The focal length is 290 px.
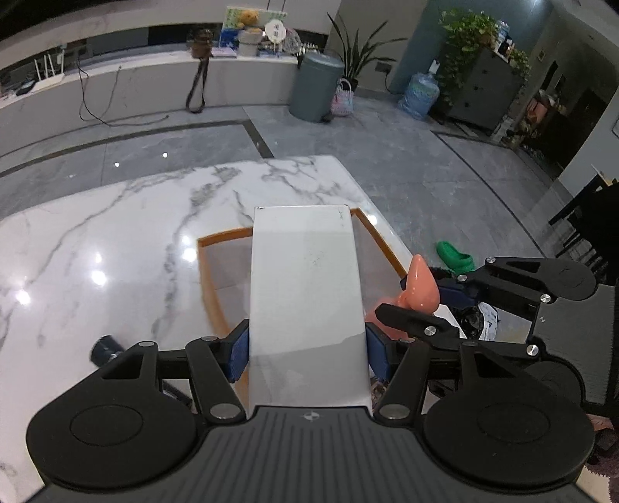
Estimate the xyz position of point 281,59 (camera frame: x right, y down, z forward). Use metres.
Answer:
(-0.174, -1.133, 1.374)

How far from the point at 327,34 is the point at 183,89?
1026 mm

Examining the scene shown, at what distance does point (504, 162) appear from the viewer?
2405 mm

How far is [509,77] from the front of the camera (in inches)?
80.62

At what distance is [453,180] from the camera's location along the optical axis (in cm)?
164.7

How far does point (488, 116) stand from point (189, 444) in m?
3.466

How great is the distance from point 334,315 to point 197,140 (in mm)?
1335

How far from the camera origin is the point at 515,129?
2.861 meters

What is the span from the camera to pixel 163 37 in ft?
3.658

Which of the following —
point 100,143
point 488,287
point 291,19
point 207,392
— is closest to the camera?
point 207,392

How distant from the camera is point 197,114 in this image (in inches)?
52.57

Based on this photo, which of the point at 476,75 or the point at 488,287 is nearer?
the point at 488,287

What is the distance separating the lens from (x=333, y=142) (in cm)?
147.7

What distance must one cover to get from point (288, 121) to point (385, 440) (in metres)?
1.662

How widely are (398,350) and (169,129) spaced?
148.1cm

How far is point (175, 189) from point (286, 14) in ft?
5.278

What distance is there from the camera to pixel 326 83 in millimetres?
1374

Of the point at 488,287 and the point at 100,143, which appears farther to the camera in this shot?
the point at 100,143

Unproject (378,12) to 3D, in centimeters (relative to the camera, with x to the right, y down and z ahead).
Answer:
(46.1, -171.7, 144.9)

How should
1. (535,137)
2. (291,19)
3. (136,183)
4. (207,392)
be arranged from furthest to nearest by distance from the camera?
(535,137)
(291,19)
(136,183)
(207,392)

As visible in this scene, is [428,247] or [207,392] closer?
[207,392]

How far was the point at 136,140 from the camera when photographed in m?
1.098

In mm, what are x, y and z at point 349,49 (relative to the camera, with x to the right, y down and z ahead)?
(250, -1381, 1553)
